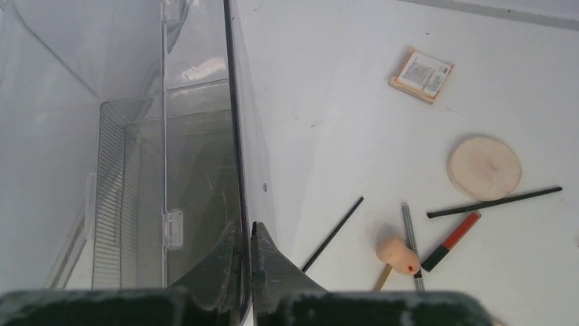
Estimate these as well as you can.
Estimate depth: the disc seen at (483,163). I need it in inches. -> 17.9 inches
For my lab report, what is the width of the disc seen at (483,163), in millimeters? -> 87 millimeters
